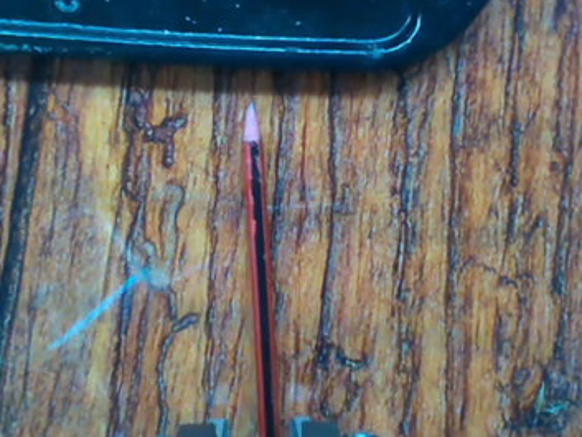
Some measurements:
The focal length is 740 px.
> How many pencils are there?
There is one pencil.
> What's the range from the camera to the spot at [119, 12] in millimetres?
It's roughly 254 mm from the lens.
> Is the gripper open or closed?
It looks open.
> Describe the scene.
A thin red and black pencil with a pinkish tip lies on a brown wood-grain surface, pointing toward the top of the photo. Part of a shiny black object with a rounded corner is at the top. Two grey gripper tips show at the bottom edge, on either side of the pencil.
> Does the spot at pixel [215, 27] sit beyond the 100 mm mark from the camera? Answer yes or no.
Yes
> depth of the pencil at [259, 282]
Report lengths in millimetres.
Approximately 268 mm.
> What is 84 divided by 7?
84 divided by 7 is 12.
